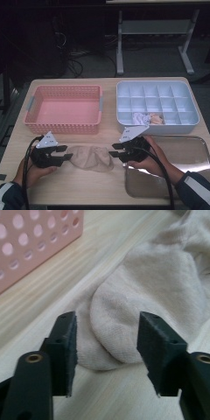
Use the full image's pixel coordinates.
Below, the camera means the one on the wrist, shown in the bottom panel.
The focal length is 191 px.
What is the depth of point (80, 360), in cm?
13.4
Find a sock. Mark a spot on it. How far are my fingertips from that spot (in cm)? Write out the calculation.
Where the fingertips would meet: at (107, 327), depth: about 11.4 cm
Sock: at (150, 292), depth: about 16.0 cm
Forward = object depth - fingertip depth = 16.0 - 11.4 = 4.6 cm
Right of the fingertips: about 4.0 cm
Down from the fingertips: about -2.6 cm
Total distance = sqrt(forward^2 + right^2 + down^2) = sqrt(4.6^2 + 4.0^2 + (-2.6)^2) = 6.6 cm
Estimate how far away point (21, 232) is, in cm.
14.2
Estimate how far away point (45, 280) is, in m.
0.178
